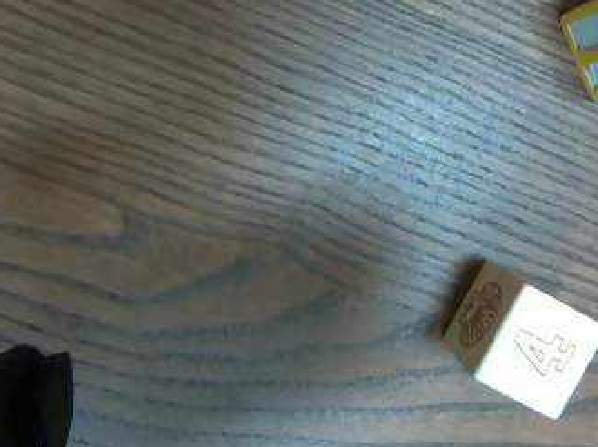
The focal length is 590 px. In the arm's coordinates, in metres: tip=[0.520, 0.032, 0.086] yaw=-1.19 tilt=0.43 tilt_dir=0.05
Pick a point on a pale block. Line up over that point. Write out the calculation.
Pale block: at (522, 338)
Spot straight below the gripper: (292, 270)
Gap right in the image ≈ 0.061 m
Gap up in the image ≈ -0.014 m
Image right, in the arm's axes = (cos(yaw), sin(yaw)) = (cos(-1.19), sin(-1.19)) = (0.372, -0.928)
Image up, in the arm's axes = (-sin(yaw), cos(yaw)) = (0.928, 0.372)
Move = gap right × image right + gap up × image up = 0.061 × (0.372, -0.928) + (-0.014) × (0.928, 0.372) = (0.010, -0.062) m
Goal = tip + move = (0.520, 0.032) + (0.010, -0.062) = (0.530, -0.030) m
Distance to move = √(0.010² + (-0.062)²) = 0.063 m
Lined up to begin with (within 0.02 m)? 0.063 ≥ 0.02, so no
